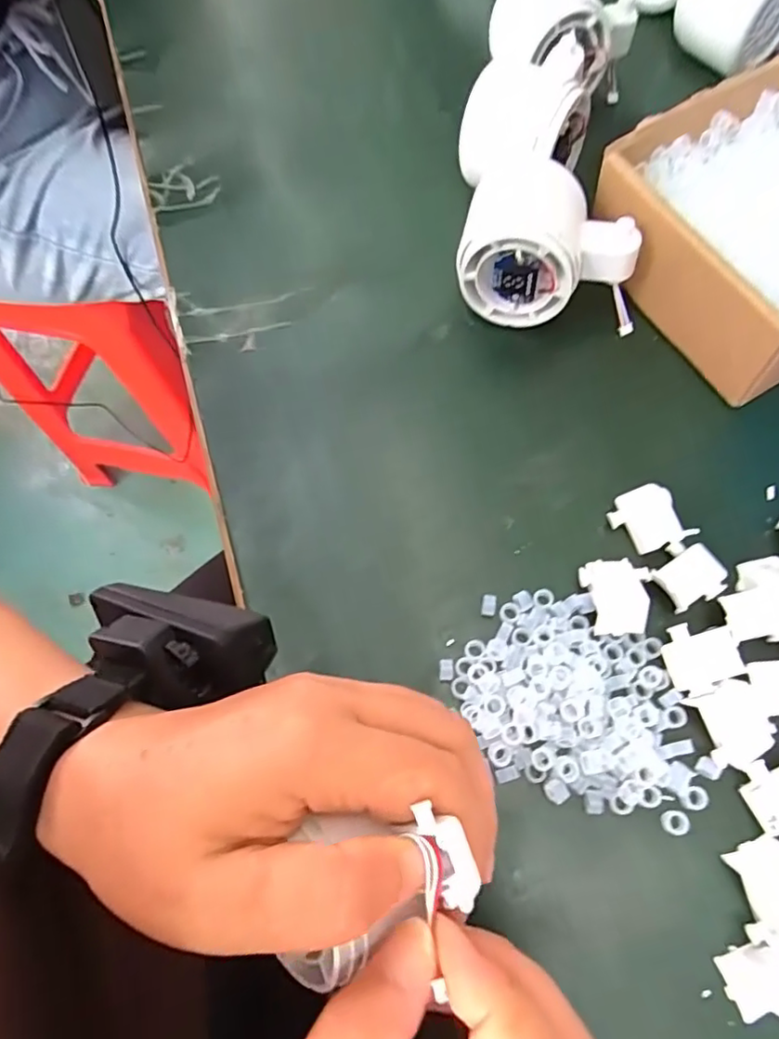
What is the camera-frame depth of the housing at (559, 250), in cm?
28.8
